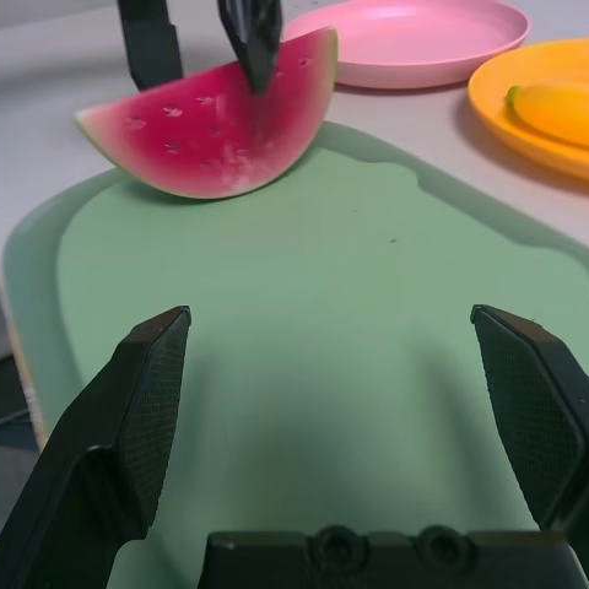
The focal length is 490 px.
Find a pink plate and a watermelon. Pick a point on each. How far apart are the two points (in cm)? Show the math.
Pink plate: at (398, 43), depth: about 38.1 cm
Watermelon: at (198, 138), depth: about 23.3 cm
Difference in the image plane: about 17.9 cm
Depth difference = 38.1 - 23.3 = 14.8 cm
Straight-line distance = sqrt(difference in the image plane^2 + depth difference^2) = sqrt(17.9^2 + 14.8^2) = 23.2 cm
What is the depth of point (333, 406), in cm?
15.8
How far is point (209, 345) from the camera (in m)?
0.180
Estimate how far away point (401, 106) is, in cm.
32.0
